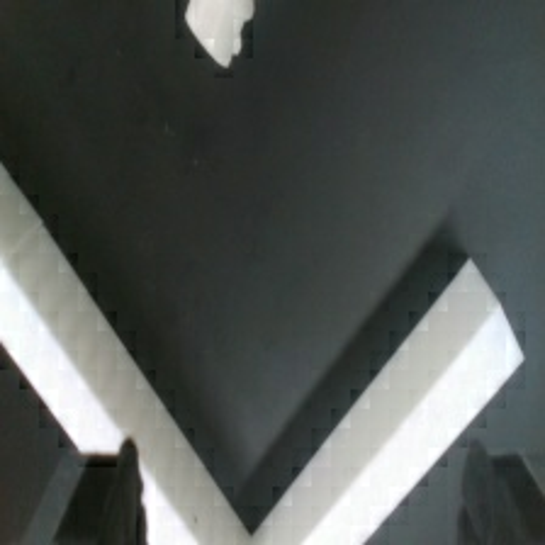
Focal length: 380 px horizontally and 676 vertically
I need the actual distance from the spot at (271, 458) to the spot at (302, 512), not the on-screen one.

3 cm

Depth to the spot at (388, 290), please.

19 cm

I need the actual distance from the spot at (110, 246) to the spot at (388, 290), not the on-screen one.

14 cm

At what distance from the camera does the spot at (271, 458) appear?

22 cm

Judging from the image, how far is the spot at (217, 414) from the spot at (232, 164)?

8 cm

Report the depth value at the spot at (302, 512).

20 cm

